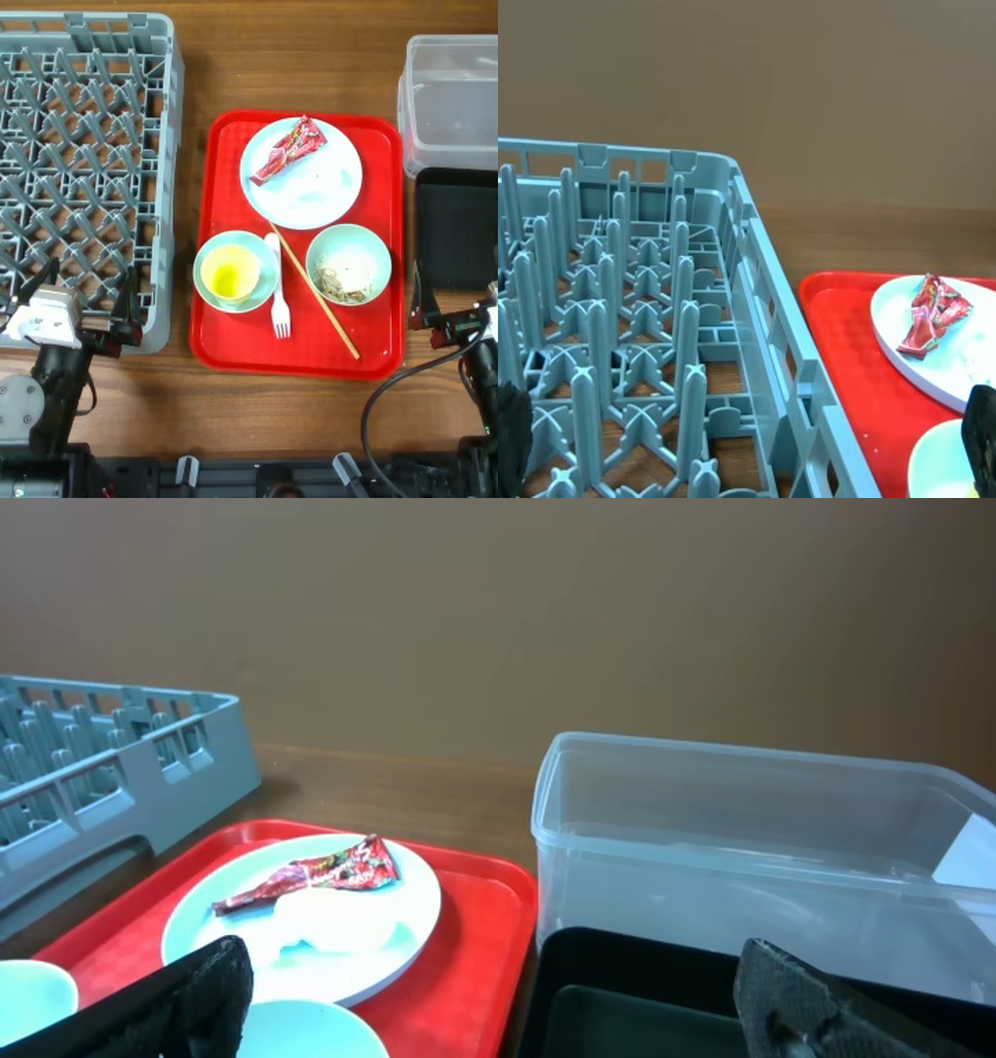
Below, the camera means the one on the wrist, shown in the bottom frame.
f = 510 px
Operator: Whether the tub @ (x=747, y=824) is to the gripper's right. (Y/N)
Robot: Y
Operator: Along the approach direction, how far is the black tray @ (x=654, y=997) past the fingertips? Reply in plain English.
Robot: Measured along the approach axis, the fingertips are short of the black tray @ (x=654, y=997) by 15.7cm.
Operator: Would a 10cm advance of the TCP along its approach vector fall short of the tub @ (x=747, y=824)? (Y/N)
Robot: Y
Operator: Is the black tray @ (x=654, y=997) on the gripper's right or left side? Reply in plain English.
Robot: The black tray @ (x=654, y=997) lies to the gripper's right.
